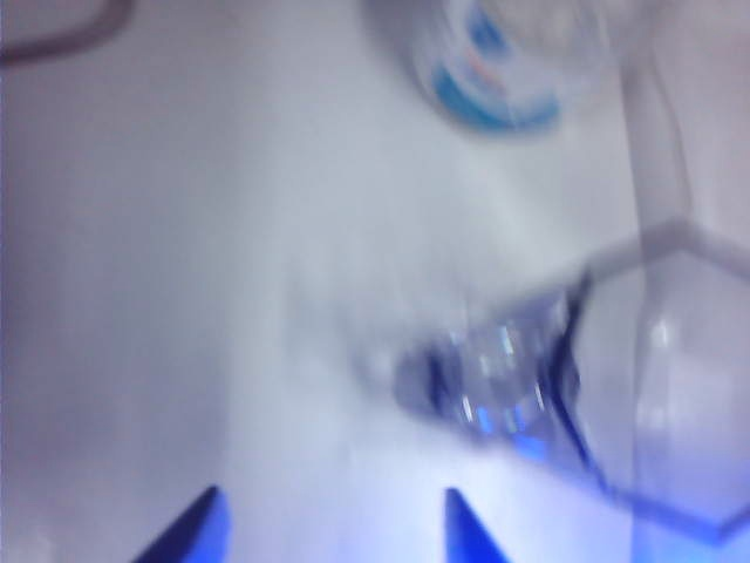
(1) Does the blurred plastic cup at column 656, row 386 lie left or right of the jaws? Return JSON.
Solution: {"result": "right"}
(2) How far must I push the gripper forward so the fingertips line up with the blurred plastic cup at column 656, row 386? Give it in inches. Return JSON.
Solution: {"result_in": 5.2}
